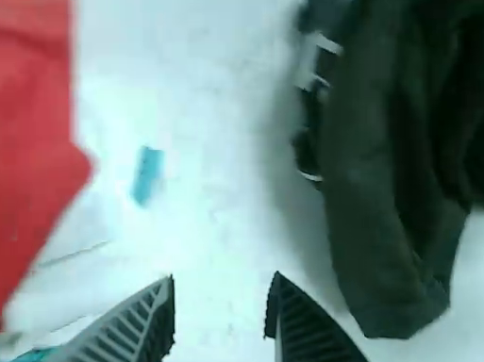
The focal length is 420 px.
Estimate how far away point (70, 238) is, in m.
0.221
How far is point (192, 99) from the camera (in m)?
0.248
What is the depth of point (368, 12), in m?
0.185
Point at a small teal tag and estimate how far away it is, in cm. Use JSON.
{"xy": [146, 172], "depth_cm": 24.4}
